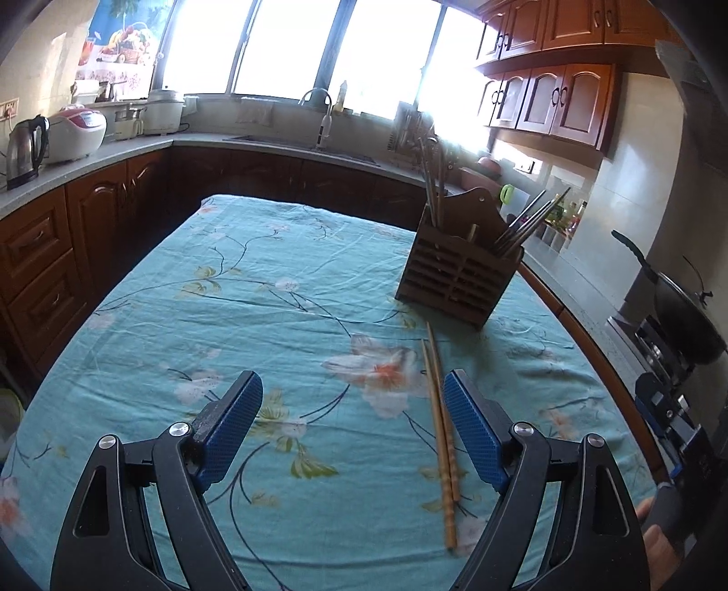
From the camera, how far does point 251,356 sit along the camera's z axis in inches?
9.73

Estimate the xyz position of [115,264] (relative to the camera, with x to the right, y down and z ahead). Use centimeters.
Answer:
(-99.2, -14.4, 87.1)

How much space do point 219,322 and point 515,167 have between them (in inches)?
75.93

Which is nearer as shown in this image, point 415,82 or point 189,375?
point 189,375

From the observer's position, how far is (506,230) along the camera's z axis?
358mm

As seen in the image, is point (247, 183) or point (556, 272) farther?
point (247, 183)

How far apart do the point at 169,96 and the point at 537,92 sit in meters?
2.026

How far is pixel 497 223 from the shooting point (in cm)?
35.9

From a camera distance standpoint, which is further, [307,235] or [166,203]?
[166,203]

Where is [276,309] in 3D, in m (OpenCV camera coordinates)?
(-0.084, 0.012, 0.310)

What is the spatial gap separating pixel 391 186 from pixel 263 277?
1078mm

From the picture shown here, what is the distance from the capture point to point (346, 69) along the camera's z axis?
144.6cm

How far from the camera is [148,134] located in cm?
113.3

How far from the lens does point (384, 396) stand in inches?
9.79

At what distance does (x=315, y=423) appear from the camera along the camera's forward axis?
0.208 meters

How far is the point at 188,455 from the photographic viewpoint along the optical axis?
6.2cm

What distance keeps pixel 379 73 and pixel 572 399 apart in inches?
81.23

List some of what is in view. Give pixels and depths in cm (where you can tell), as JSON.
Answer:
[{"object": "teal floral tablecloth", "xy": [255, 318], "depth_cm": 28.9}, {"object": "sink", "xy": [318, 136], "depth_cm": 153.6}, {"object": "wok", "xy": [686, 313]}, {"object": "kettle", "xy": [23, 152]}, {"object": "slatted wooden utensil holder", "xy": [457, 272], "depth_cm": 35.3}]
